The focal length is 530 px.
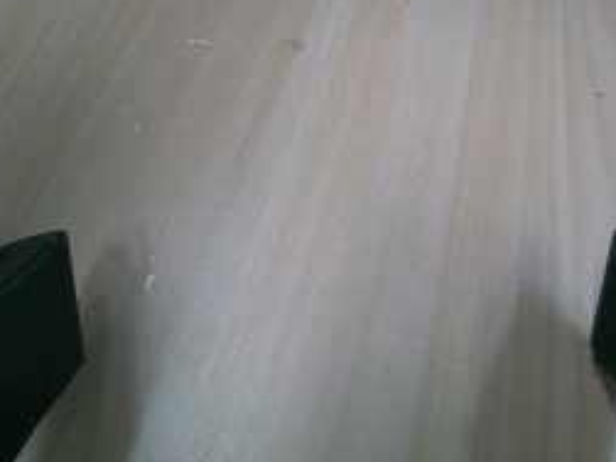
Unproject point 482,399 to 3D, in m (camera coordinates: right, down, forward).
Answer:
(0.030, 0.029, 0.095)

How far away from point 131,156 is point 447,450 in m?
0.08

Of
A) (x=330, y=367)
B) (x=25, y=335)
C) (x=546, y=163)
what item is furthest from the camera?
(x=546, y=163)

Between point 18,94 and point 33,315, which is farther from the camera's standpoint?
point 18,94

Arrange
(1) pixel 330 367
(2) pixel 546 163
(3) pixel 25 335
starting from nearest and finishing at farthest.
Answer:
(3) pixel 25 335 → (1) pixel 330 367 → (2) pixel 546 163

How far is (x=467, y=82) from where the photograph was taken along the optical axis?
12.6 centimetres

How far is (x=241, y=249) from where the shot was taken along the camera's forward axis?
0.343 ft

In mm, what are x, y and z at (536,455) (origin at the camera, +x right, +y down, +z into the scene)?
(38, 37, 91)

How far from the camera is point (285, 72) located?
0.12 m

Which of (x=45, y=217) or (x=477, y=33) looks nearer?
(x=45, y=217)

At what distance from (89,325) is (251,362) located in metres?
0.03

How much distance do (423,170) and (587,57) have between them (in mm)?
55

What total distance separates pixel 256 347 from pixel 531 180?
67mm

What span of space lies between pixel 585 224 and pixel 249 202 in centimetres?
6.9

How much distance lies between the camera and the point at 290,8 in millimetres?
134

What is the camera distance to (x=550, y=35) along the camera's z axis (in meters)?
0.13

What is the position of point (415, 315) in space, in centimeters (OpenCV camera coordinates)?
(2.0, 1.6, 10.1)

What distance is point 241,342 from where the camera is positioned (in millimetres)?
97

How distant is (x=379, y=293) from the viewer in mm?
102

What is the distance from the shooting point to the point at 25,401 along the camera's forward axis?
69 millimetres

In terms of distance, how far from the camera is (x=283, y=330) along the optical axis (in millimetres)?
98

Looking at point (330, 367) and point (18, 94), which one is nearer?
point (330, 367)
